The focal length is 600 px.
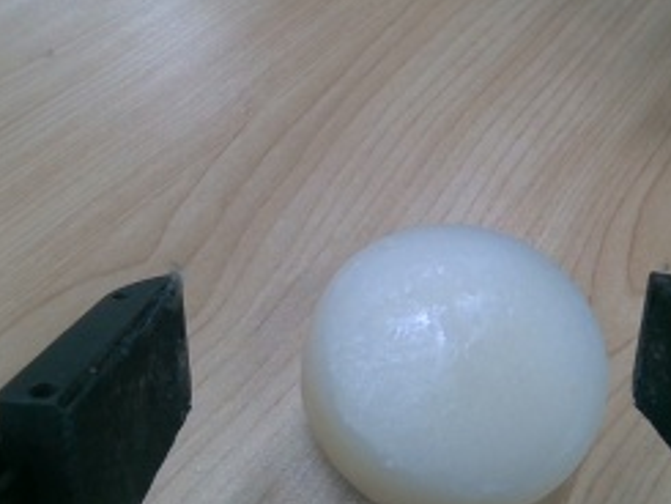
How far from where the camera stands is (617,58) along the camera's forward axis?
0.217 m

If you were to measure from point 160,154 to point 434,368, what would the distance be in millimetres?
124

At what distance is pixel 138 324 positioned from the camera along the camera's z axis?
0.270 feet

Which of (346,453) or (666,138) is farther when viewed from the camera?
(666,138)

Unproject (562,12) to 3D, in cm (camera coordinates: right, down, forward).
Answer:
(8.9, -9.3, 23.1)

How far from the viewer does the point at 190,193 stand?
0.189m

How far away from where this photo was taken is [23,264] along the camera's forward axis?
0.176m

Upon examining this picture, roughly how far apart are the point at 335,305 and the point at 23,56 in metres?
0.172

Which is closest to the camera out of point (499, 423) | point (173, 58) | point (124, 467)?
point (124, 467)

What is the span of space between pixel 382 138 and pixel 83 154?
9.8 centimetres

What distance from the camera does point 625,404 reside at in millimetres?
149

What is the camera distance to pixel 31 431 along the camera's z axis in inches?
2.53

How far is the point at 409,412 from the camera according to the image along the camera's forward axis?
0.372ft

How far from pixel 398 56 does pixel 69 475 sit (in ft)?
0.622

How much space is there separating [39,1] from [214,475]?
0.202 metres

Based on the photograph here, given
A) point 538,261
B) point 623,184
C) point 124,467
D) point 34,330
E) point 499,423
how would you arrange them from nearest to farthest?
point 124,467, point 499,423, point 538,261, point 34,330, point 623,184

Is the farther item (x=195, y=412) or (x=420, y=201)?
(x=420, y=201)

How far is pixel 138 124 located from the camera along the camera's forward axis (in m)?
0.205

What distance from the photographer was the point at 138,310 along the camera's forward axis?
3.33 inches

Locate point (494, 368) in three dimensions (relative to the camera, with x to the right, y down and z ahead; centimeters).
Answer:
(3.2, 2.3, 11.6)

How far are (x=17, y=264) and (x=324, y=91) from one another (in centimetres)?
11.3

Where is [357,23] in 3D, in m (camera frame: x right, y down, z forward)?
(0.009, -0.087, 0.230)

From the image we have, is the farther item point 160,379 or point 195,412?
point 195,412
